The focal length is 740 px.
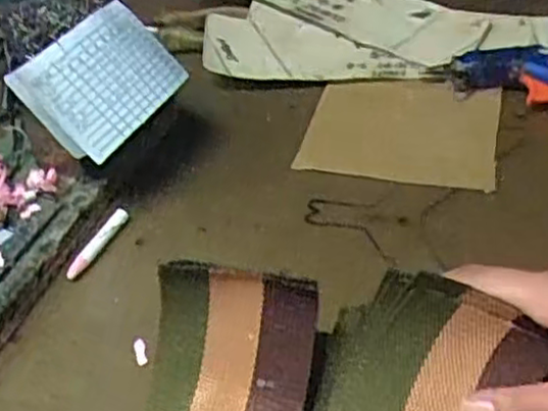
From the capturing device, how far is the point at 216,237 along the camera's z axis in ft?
1.550

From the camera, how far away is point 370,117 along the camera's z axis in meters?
0.564

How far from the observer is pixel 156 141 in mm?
537

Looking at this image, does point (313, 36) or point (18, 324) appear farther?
point (313, 36)

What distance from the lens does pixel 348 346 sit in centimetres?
34.6

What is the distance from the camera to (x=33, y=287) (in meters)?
0.430

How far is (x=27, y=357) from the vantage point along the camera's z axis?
16.00 inches

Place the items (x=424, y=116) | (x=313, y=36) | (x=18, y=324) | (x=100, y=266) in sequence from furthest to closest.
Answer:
(x=313, y=36)
(x=424, y=116)
(x=100, y=266)
(x=18, y=324)

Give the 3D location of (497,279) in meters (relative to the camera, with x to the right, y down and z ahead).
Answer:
(0.097, 0.032, 0.327)

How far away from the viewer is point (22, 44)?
0.454m

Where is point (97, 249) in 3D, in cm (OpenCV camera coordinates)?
(-11.0, 2.7, 46.3)

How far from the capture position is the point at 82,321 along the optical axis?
16.81 inches

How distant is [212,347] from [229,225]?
0.445 ft

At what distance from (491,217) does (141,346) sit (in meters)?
0.232

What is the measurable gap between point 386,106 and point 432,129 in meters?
0.042

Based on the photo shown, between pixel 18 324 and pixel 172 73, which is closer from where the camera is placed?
pixel 18 324

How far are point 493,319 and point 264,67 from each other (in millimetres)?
325

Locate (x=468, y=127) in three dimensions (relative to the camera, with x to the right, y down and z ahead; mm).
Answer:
(142, -57, 545)

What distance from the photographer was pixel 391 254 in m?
0.455

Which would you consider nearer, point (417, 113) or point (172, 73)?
point (172, 73)

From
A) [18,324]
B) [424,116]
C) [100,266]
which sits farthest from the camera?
[424,116]

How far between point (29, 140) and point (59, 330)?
150 mm

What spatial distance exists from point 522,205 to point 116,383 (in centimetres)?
27.5
